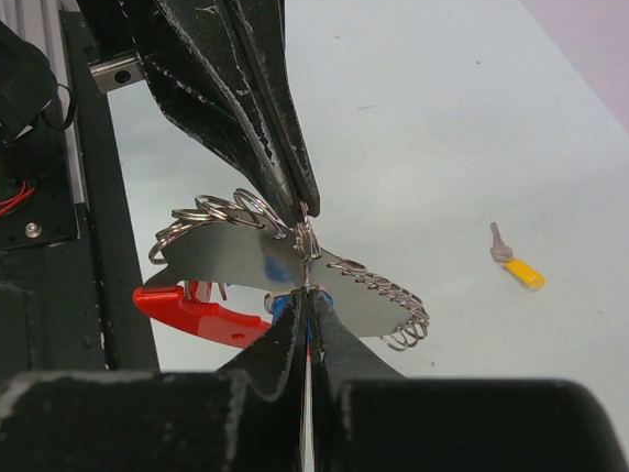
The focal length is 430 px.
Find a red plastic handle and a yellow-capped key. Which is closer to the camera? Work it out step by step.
Red plastic handle: at (210, 321), depth ≈ 18.0 cm
Yellow-capped key: at (528, 275), depth ≈ 46.7 cm
Compare the depths: 18.0 < 46.7
Answer: red plastic handle
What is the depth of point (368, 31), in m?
0.632
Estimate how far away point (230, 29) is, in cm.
12.9
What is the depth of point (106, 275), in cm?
41.4
